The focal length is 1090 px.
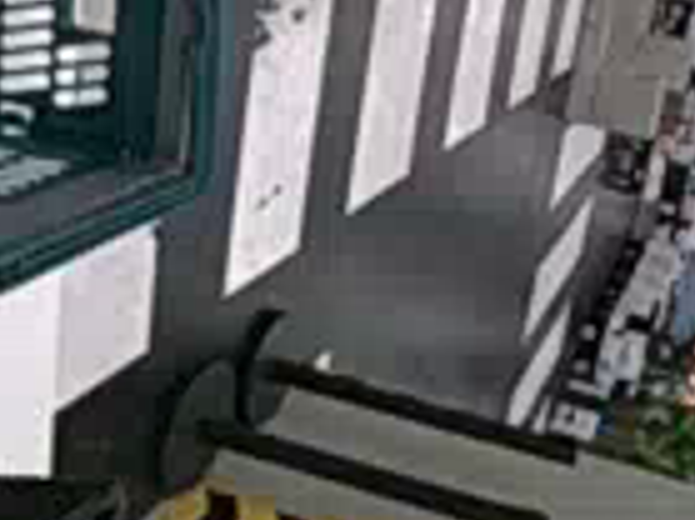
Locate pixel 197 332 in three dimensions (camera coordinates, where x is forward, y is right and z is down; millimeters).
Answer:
(2671, -336, 164)

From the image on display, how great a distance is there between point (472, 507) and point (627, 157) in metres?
8.18

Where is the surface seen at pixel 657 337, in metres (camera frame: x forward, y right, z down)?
(11.250, 3.287, 0.835)

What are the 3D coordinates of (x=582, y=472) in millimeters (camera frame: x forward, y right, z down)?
(3144, 687, 616)

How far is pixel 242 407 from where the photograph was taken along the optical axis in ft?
9.81

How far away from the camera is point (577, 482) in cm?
308.5

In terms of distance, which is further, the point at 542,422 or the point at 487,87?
the point at 542,422

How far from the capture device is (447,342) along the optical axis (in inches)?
200.94

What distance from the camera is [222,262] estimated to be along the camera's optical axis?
2.67m

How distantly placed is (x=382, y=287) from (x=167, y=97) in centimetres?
349.7

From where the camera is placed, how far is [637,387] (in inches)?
406.12

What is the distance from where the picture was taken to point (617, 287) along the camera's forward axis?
11.04 m

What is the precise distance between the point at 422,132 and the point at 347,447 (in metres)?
1.20

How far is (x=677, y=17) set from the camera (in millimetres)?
9063

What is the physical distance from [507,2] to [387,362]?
1580 millimetres

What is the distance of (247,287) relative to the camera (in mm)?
2859

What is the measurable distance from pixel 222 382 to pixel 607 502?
3.637ft

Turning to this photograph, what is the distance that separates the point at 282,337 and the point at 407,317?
4.192ft

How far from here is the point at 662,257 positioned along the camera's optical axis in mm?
12359
